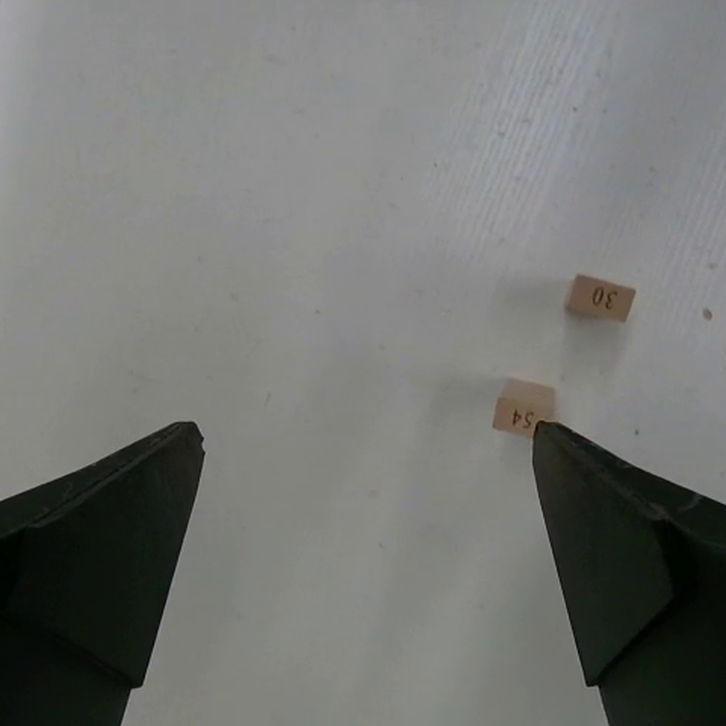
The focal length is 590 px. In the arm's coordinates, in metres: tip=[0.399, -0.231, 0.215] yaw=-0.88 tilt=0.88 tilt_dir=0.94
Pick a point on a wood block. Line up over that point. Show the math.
Wood block: pixel (598, 298)
Going straight down, the gripper lands at: (476, 383)
Error right in the image ≈ 0.062 m
Error up in the image ≈ 0.041 m
Image right, in the arm's axes = (cos(yaw), sin(yaw)) = (cos(-0.88), sin(-0.88)) = (0.637, -0.771)
Image up, in the arm's axes = (-sin(yaw), cos(yaw)) = (0.771, 0.637)
Move = error right × image right + error up × image up = 0.062 × (0.637, -0.771) + 0.041 × (0.771, 0.637) = (0.071, -0.022) m
New position = tip + move = (0.399, -0.231) + (0.071, -0.022) = (0.470, -0.253) m
Distance to move = √(0.071² + (-0.022)²) = 0.074 m
Lined up before moving (within 0.02 m)? 0.074 ≥ 0.02, so no
